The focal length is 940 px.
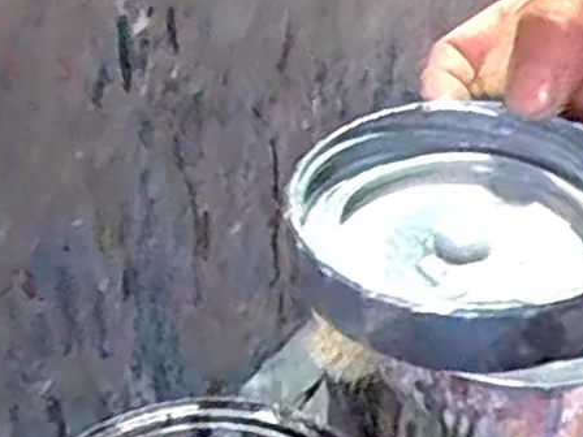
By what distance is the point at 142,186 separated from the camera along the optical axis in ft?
1.622

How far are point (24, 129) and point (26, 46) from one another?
4.0cm

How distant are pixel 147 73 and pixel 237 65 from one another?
0.232ft

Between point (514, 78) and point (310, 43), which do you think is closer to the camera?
point (514, 78)

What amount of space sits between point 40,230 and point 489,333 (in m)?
0.272

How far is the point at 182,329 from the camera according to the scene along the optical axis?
57.5 cm

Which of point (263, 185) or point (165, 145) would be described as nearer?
point (165, 145)

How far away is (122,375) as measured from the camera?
1.770ft

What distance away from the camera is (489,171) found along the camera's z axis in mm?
296

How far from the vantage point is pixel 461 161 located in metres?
0.298

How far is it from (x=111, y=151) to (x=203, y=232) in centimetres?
11.3

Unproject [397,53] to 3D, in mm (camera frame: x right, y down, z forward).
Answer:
(77, -120, 678)

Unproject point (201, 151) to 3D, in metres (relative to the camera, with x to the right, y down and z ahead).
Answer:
(-0.051, -0.038, 0.526)

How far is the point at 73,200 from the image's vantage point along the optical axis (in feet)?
1.484

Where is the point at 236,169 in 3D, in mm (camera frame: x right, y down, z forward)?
(-33, -29, 561)

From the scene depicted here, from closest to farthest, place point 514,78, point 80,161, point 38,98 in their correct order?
point 514,78 < point 38,98 < point 80,161

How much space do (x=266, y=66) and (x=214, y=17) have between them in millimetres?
63

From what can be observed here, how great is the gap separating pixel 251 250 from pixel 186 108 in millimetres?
141

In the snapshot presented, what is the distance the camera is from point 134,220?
1.638ft

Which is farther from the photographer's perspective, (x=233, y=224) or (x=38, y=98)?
(x=233, y=224)

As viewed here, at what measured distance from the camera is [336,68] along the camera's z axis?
2.028ft

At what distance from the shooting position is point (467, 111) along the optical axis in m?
0.302

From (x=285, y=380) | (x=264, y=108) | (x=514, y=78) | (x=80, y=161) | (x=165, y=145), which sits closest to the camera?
(x=514, y=78)
